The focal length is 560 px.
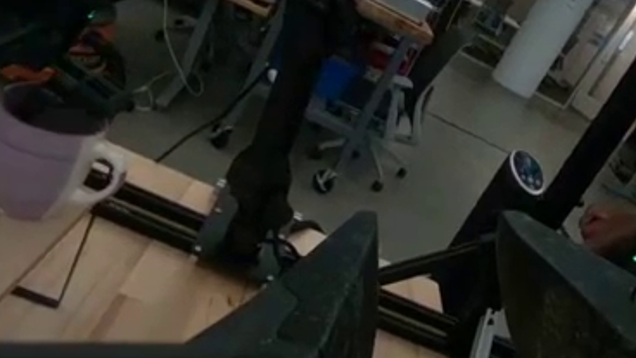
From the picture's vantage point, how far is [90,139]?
20.51 inches

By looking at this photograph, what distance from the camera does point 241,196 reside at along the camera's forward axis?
2.555 ft

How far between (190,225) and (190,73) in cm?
261.7

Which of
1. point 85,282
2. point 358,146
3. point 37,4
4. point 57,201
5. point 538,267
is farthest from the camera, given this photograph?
point 358,146

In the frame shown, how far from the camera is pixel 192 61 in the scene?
3.294 meters

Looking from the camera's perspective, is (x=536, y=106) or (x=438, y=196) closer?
(x=438, y=196)

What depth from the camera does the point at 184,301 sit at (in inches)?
29.36

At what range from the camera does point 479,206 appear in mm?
1416

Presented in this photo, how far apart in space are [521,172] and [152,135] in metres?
1.854

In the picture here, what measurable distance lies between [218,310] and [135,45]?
2.993 meters

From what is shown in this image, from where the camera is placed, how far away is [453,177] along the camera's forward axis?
3950 millimetres

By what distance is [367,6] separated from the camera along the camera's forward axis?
2484 millimetres

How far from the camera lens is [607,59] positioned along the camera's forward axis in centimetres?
502.0

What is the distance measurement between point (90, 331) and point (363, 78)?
2.534 metres

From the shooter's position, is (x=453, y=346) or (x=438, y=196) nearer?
(x=453, y=346)

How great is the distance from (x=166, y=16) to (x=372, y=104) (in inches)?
62.63

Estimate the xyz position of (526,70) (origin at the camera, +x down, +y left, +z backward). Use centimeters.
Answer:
(-107.9, -206.6, -528.8)

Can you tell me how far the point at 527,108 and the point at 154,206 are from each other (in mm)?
5180

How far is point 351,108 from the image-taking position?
3129mm

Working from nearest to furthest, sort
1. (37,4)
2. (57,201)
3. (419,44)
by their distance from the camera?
(37,4) < (57,201) < (419,44)

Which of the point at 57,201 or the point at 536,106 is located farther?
the point at 536,106

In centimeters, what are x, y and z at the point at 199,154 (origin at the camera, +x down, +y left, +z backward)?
(-11.8, 54.5, -272.7)

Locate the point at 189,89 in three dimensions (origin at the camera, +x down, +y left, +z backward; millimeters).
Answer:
(-516, 720, -3285)
